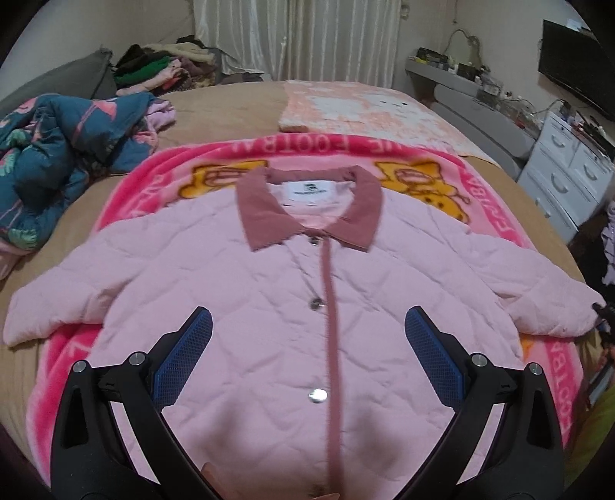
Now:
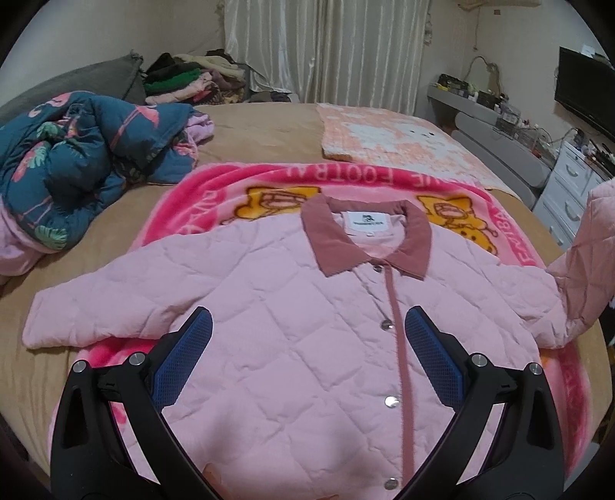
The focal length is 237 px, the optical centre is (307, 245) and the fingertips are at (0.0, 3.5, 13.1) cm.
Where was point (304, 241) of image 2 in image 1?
[235, 215]
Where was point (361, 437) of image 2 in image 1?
[277, 434]
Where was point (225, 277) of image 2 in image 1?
[154, 258]
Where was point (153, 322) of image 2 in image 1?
[92, 306]
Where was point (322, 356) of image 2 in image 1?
[238, 339]
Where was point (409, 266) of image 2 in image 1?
[352, 236]
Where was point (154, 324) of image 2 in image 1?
[93, 308]
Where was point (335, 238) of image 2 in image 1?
[267, 210]
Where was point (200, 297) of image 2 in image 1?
[130, 279]
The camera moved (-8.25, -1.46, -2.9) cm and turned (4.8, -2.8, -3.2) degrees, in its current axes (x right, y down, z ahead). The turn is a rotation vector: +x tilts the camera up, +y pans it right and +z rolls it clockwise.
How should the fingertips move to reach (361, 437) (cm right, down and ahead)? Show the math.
Same point in image 1: (277, 434)
Lens distortion: too large to triangulate
Depth: about 17.4 cm
Right of the camera: about 5.5 cm
Down from the camera: about 19.1 cm
Offset = (right, down, depth) - fingertips = (5.5, 19.1, 17.4) - (0.0, 3.5, 13.1) = (5.5, 15.6, 4.3) cm
Would closing now pinch that exact spot? no
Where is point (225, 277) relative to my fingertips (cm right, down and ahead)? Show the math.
Same point in image 1: (154, 258)
Lens distortion: too large to triangulate
Depth: about 31.1 cm
Right of the camera: about -11.3 cm
Down from the camera: about 4.5 cm
Offset = (right, down, depth) - fingertips = (-11.3, 4.5, 31.1) - (0.0, 3.5, 13.1) = (-11.3, 1.0, 18.0) cm
Would closing now pinch that exact spot? no
